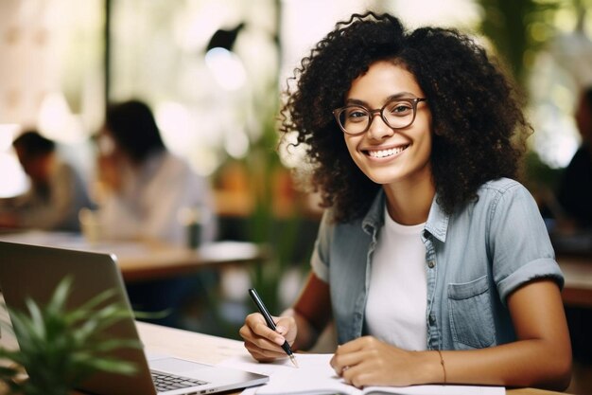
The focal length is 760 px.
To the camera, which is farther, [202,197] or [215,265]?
[202,197]

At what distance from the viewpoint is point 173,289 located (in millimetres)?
3502

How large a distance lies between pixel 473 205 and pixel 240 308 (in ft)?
12.7

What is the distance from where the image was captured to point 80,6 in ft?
21.4

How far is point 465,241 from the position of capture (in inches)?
59.9

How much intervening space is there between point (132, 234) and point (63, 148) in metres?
2.58

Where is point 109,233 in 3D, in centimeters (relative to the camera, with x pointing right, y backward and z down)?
(-94, -384, 18)

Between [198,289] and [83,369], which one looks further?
[198,289]

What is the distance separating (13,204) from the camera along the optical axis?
5191mm

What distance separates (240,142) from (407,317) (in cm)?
447

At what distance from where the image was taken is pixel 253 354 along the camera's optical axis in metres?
1.47

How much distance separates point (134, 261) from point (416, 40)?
1.77 metres

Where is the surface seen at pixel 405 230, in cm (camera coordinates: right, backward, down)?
(24, -166, 7)

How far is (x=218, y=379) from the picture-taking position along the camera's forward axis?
1.31 m

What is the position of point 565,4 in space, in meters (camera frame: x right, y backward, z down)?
(1.70, -4.80, -1.22)

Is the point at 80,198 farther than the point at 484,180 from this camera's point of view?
Yes

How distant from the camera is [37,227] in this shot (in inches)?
173

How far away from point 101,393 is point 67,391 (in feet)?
1.44

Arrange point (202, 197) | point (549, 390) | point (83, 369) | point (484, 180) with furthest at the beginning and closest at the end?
1. point (202, 197)
2. point (484, 180)
3. point (549, 390)
4. point (83, 369)

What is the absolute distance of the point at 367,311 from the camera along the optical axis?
1.66 m

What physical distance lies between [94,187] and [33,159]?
203 cm

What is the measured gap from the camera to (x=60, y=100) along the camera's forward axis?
6.59 meters

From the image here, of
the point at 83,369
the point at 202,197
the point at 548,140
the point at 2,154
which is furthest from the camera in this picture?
the point at 2,154
